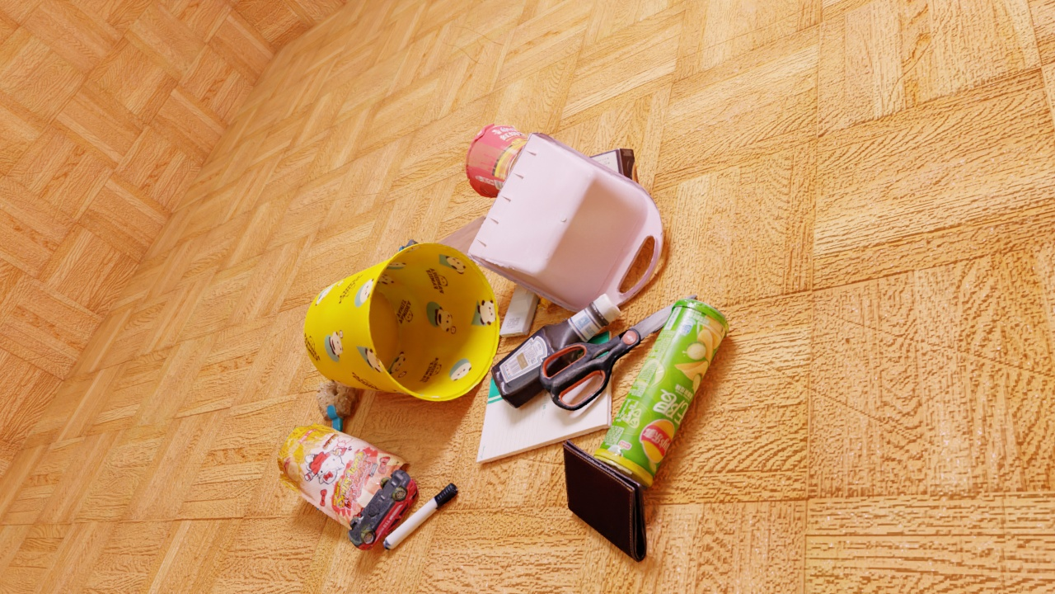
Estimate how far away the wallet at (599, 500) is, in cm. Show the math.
Edge pixels: (566, 441), (641, 560)
Physical size across the line of sight ~ 15.4 cm
Apparent size = sqrt((641 - 566)**2 + (560 - 441)**2) = 141 px
Focal length ~ 760 px
Depth = focal length * physical size / apparent size = 760 * 15.4 / 141 = 83.0 cm
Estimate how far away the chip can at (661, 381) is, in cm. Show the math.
Edge pixels: (709, 305), (622, 471)
Physical size across the line of sight ~ 21.4 cm
Apparent size = sqrt((709 - 622)**2 + (471 - 305)**2) = 187 px
Depth = focal length * physical size / apparent size = 760 * 21.4 / 187 = 87.0 cm
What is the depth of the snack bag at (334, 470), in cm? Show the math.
Edge pixels: (288, 436), (375, 494)
Physical size across the line of sight ~ 16.0 cm
Apparent size = sqrt((375 - 288)**2 + (494 - 436)**2) = 105 px
Depth = focal length * physical size / apparent size = 760 * 16.0 / 105 = 115.8 cm
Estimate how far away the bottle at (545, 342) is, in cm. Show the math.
Edge pixels: (500, 395), (613, 302)
Physical size across the line of sight ~ 19.9 cm
Apparent size = sqrt((613 - 500)**2 + (395 - 302)**2) = 146 px
Depth = focal length * physical size / apparent size = 760 * 19.9 / 146 = 103.6 cm
